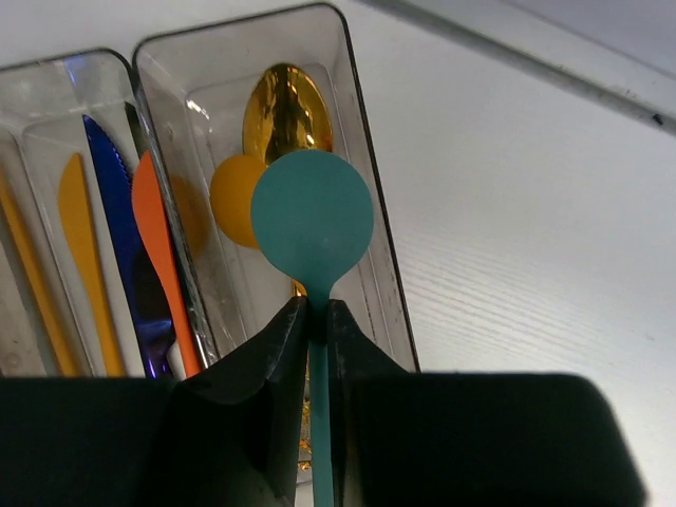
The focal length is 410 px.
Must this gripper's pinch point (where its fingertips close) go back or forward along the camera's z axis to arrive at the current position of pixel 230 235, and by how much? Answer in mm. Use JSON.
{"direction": "forward", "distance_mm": 56}

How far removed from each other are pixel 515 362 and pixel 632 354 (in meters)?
0.07

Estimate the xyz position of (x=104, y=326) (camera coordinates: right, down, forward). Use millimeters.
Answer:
(-118, 34, 211)

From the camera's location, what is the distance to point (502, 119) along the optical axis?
0.22 meters

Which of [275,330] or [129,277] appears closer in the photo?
[275,330]

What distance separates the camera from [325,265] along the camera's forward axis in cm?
12.9

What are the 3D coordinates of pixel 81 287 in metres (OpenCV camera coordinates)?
(-0.129, 0.014, 0.210)

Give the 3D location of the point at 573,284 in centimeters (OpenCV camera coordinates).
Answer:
(13.7, 1.4, 23.5)

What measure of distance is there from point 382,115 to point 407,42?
40 mm

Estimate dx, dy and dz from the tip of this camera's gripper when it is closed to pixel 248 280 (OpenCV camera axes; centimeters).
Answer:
(-3.9, -0.6, 6.8)

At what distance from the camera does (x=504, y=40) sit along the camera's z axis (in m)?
0.22

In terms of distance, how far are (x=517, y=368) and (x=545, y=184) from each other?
10.6 cm

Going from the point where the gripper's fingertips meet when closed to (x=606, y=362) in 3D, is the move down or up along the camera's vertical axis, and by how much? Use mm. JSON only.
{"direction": "down", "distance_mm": 44}

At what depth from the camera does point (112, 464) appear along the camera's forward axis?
0.129 ft

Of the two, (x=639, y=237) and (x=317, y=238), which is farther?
(x=639, y=237)

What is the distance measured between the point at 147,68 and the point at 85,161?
69 mm

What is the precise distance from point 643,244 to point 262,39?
23.5cm

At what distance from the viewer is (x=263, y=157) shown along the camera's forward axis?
7.41 inches

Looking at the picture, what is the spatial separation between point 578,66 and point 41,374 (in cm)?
33.3

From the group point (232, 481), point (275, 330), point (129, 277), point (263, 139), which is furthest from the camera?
point (129, 277)

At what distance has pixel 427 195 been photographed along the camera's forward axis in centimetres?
22.2

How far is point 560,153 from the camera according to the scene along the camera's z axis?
22.6 cm

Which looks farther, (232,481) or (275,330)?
(275,330)

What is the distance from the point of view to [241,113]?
8.14 inches

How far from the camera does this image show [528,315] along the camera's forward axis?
235 mm

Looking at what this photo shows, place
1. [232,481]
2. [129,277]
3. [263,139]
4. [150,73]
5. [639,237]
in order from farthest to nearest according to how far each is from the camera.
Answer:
[639,237], [129,277], [263,139], [150,73], [232,481]

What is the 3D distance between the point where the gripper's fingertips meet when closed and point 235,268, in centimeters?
8.2
